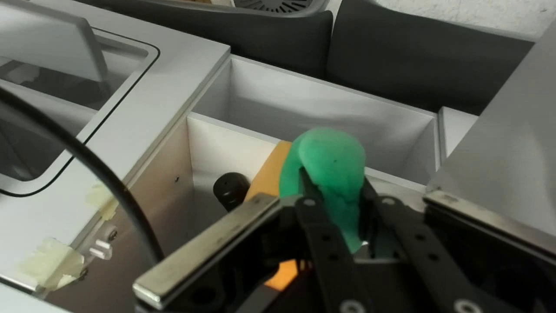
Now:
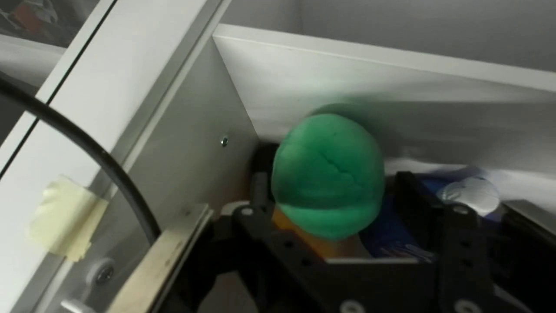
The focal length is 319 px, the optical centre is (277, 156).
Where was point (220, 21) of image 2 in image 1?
[191, 110]
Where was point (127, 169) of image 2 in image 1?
[136, 178]
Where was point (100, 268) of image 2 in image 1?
[112, 230]
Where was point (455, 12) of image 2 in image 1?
[314, 127]
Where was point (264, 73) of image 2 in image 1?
[211, 141]
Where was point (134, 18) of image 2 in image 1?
[143, 101]
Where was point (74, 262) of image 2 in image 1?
[105, 221]
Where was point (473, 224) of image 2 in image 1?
on the gripper
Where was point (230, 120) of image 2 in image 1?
[182, 166]
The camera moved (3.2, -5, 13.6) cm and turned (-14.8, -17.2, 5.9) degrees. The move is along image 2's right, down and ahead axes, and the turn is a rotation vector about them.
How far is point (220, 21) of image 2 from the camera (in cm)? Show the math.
Same point in image 1: (191, 110)
Lens distortion: small
Corrected for the turn = (191, 110) rotated by (14.8, 17.2, -5.9) degrees = (278, 28)
Shift in x = 278 - 220 = 58 px
Pixels from centre = 278 - 277 = 1 px
Depth = (focal length · move right - pixels from centre · move ahead) / shift = (319 · 3.2 - 1 · 13.6) / 58 = (1020.8 - 13.6) / 58 = 1007.2 / 58 = 17.4 cm
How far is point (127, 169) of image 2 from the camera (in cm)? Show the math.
Same point in image 1: (136, 178)
Lens distortion: small
Corrected for the turn = (136, 178) rotated by (14.8, 17.2, -5.9) degrees = (238, 105)
Shift in x = 238 - 127 = 111 px
Pixels from centre = 238 - 277 = -39 px
Depth = (focal length · move right - pixels from centre · move ahead) / shift = (319 · 3.2 - (-39) · 13.6) / 111 = (1020.8 - (-530.4)) / 111 = 1551.2 / 111 = 14.0 cm
